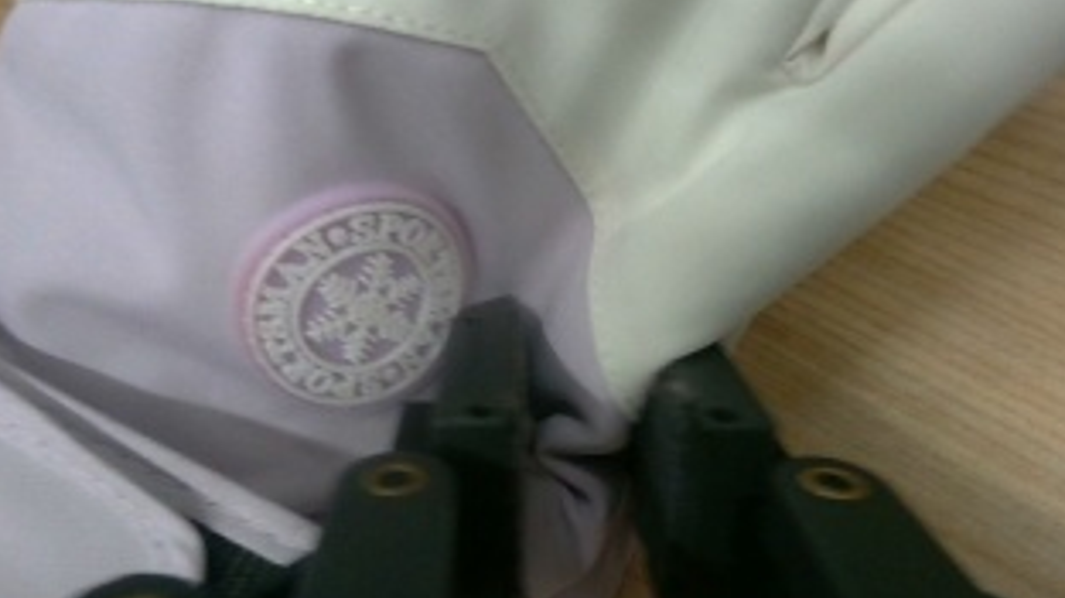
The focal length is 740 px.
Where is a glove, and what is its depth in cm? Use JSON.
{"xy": [291, 131], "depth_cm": 7.3}
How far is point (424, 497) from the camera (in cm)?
6.6
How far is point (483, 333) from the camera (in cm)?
8.8
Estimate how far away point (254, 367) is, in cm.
8.3
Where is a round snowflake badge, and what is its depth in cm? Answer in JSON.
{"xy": [360, 288], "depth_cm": 8.2}
